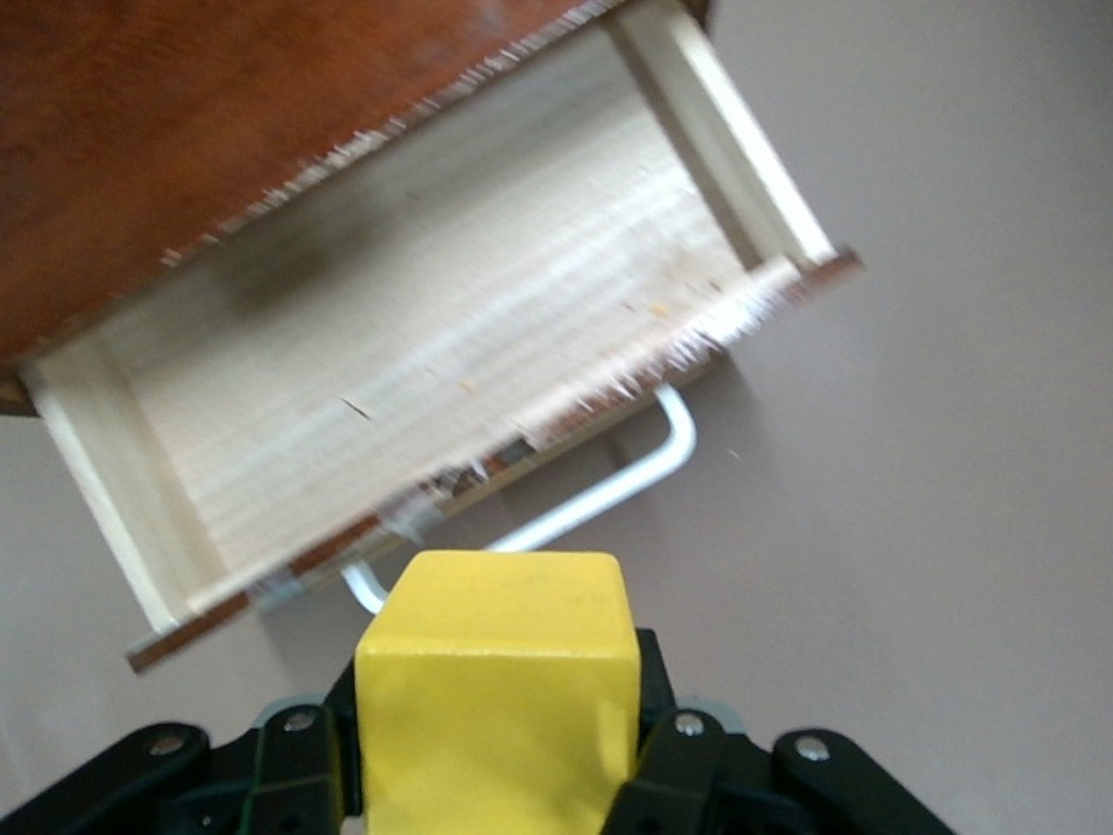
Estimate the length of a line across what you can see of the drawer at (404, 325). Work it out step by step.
Actual span ≈ 32.4 cm
Edge pixels: (92, 507), (753, 122)
Span in pixels = √((753 - 92)² + (507 - 122)²) = 765 px
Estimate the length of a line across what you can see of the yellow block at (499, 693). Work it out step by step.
Actual span ≈ 4.7 cm
Edge pixels: (357, 693), (639, 693)
Span in pixels = 639 - 357 = 282 px
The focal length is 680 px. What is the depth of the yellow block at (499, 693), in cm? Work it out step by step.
Distance from the camera = focal length × actual span / span in pixels = 680 × 4.7 / 282 = 11.3 cm
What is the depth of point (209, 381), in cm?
33.6
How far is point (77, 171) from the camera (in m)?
0.254
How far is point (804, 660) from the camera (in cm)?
42.0
